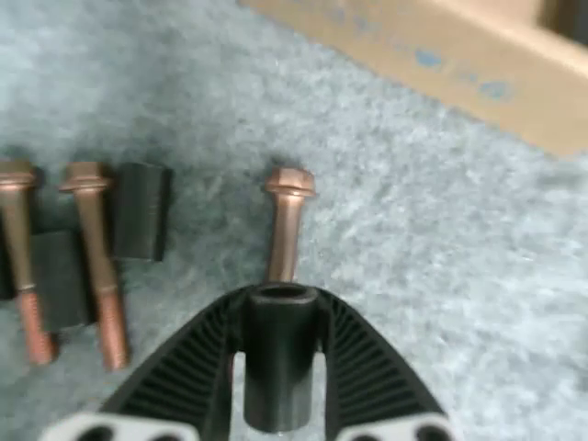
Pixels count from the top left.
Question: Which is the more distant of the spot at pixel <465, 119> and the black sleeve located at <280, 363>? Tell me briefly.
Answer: The spot at pixel <465, 119>.

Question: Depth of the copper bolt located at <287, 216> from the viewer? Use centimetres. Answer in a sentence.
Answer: The camera is 14.1 centimetres from the copper bolt located at <287, 216>.

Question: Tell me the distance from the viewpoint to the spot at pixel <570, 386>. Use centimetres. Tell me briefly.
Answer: Estimated at 14.5 centimetres.

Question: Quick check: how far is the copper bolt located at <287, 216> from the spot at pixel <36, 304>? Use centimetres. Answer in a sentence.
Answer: They're about 9.3 centimetres apart.

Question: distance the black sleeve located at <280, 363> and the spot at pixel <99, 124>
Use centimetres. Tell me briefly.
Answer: Estimated: 11.3 centimetres.

